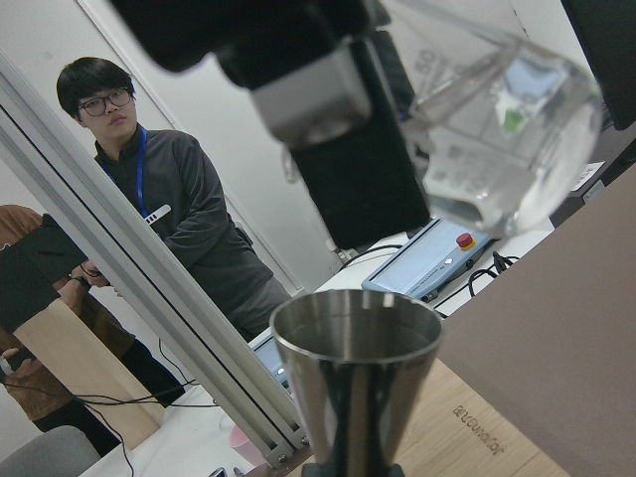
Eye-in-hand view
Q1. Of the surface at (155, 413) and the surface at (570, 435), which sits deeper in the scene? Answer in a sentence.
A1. Of the surface at (155, 413) and the surface at (570, 435), the one farther from the camera is the surface at (155, 413).

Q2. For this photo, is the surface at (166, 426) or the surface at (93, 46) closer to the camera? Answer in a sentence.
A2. Between the surface at (166, 426) and the surface at (93, 46), the one closer to the camera is the surface at (166, 426).

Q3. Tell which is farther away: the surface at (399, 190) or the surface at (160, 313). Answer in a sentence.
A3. Seen from the camera, of the surface at (399, 190) and the surface at (160, 313) the further one is the surface at (160, 313).

